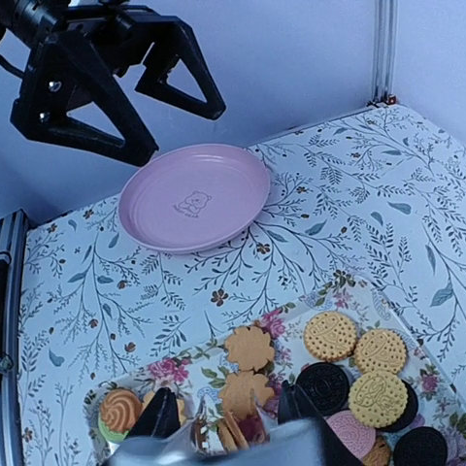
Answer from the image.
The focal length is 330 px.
> Horizontally in the photo, is the path from the brown cookie at (248, 345) to the tan round cookie at (330, 335) to the right or to the left?
right
> Name the horizontal side of the floral tray at (196, 374), as seen in the picture, where the gripper is.
right
> If a person carried the brown cookie at (248, 345) to the pink plate at (196, 196), would they be moving it farther from the camera or closer to the camera?
farther
> In this wrist-camera shot, is the tan round cookie at (330, 335) to the right or the left of the pink plate at (196, 196)?
right
> Assuming the pink plate at (196, 196) stays put, should the brown cookie at (248, 345) be carried down or up in the picture to reach it?
up
> What depth direction, closer to the camera or farther from it, takes the tan round cookie at (330, 335) to the pink plate at (196, 196)?
farther
